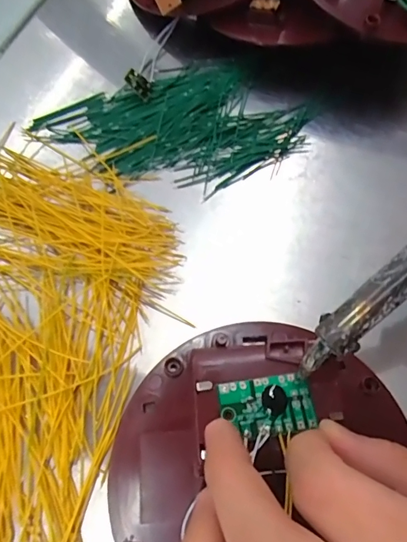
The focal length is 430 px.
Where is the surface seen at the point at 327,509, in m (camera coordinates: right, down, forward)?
(0.032, 0.062, 0.112)

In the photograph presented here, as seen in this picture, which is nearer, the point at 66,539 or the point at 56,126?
the point at 66,539

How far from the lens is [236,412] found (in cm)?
16.5

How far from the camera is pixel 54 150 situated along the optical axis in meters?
0.237

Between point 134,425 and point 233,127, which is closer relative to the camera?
point 134,425

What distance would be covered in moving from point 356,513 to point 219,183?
167 mm

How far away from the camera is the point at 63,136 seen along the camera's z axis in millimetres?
239

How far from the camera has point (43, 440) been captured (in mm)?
176

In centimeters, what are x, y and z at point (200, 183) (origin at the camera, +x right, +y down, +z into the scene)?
(-0.1, -4.7, 23.3)

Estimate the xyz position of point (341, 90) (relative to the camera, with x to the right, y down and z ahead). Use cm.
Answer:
(8.7, -11.4, 27.3)

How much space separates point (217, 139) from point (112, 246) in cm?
8.9

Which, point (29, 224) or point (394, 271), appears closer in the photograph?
point (394, 271)

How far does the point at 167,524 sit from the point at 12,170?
0.181 metres

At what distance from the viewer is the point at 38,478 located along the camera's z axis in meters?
0.170

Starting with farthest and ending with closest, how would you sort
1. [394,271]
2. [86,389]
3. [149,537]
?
[86,389] > [149,537] > [394,271]

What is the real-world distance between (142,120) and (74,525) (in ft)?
0.647

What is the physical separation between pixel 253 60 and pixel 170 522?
25.4 cm

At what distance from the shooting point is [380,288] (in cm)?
13.9

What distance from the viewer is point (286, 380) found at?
0.171 m

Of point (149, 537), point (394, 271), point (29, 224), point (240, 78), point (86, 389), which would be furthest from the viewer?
point (240, 78)

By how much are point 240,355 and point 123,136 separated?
13.7 centimetres

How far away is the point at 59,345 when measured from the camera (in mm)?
189

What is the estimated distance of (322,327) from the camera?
0.483ft
